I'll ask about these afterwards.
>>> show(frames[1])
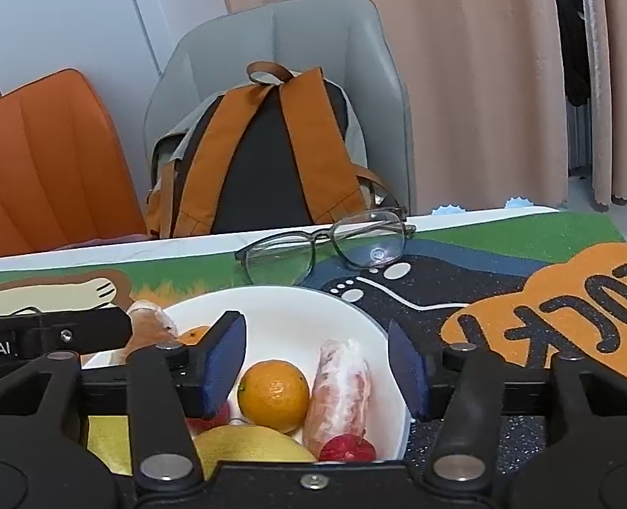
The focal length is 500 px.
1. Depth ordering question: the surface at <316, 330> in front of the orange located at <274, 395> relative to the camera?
no
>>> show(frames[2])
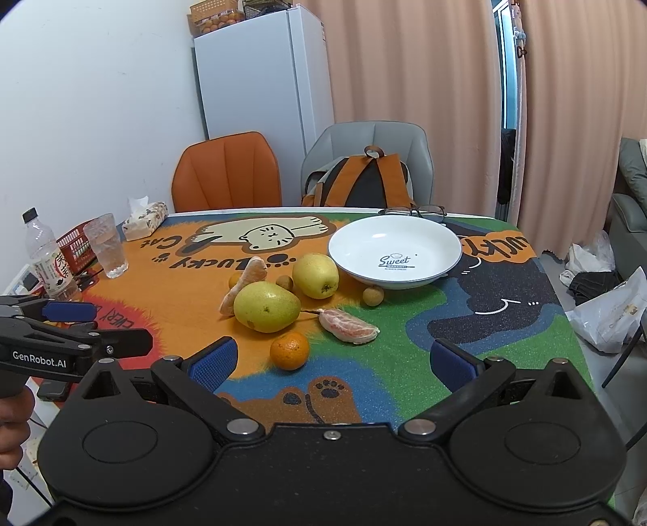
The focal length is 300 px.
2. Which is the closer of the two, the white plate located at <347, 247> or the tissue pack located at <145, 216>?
the white plate
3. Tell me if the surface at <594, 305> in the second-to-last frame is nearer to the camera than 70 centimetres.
yes
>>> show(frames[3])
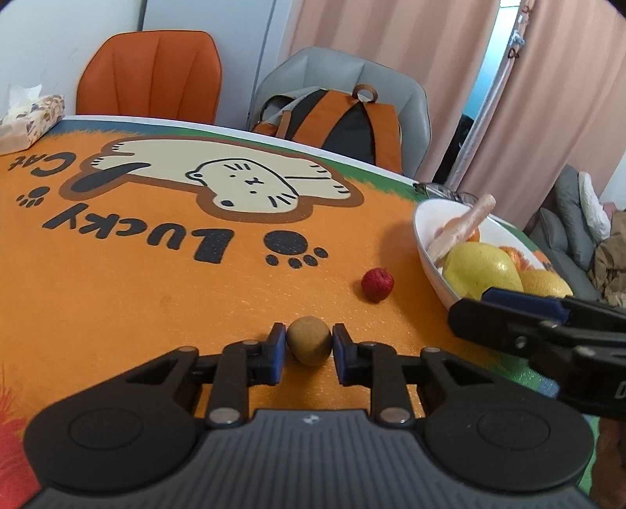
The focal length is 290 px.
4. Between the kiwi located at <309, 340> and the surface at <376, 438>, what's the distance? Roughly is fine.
roughly 9 centimetres
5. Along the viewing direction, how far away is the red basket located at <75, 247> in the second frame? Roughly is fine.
roughly 54 centimetres
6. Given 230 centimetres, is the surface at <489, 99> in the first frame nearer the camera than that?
yes
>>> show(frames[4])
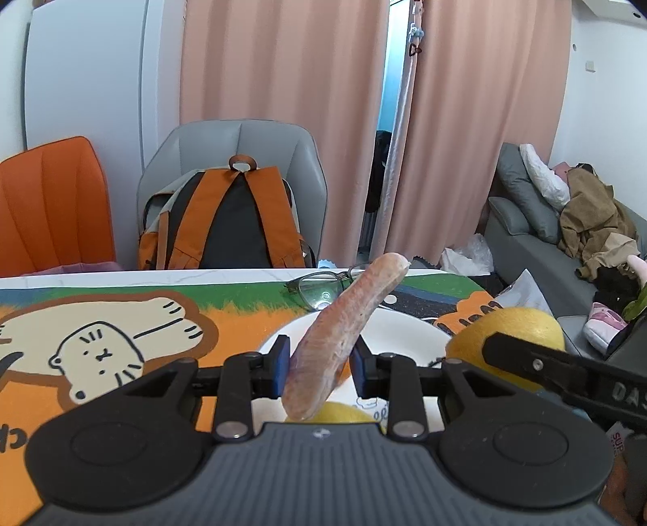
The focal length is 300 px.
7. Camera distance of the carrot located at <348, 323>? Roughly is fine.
roughly 12 centimetres
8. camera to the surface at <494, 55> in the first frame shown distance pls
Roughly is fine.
roughly 126 centimetres
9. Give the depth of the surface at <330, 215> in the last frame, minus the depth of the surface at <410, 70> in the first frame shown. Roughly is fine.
20 centimetres
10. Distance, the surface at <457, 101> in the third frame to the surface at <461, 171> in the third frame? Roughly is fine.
roughly 40 centimetres
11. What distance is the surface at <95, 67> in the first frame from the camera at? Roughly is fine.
roughly 99 centimetres
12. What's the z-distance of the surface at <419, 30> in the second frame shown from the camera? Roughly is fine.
roughly 116 centimetres
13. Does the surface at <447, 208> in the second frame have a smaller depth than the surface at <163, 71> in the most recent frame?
no
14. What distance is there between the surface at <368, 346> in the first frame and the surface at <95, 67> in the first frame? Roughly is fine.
roughly 101 centimetres
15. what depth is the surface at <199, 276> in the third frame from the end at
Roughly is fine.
roughly 50 centimetres
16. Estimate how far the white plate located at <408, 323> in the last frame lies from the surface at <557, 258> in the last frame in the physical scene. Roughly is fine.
roughly 167 centimetres
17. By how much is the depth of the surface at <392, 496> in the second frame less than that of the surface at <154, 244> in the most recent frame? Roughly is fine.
52 centimetres
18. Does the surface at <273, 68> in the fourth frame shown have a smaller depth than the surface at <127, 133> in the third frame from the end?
no
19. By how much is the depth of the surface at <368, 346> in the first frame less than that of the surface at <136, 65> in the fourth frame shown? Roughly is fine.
35 centimetres
